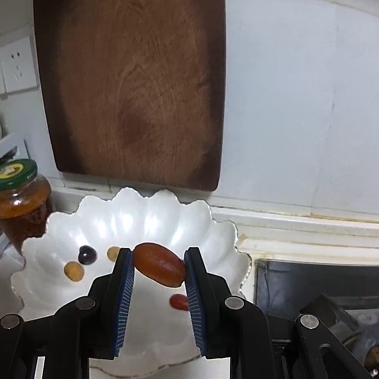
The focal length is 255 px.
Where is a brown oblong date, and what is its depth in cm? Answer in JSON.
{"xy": [159, 264], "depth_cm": 11.5}
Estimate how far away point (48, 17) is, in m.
0.273
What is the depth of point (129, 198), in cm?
39.4
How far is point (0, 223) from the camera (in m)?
0.317
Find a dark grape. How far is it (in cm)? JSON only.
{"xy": [87, 254], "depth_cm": 34.1}
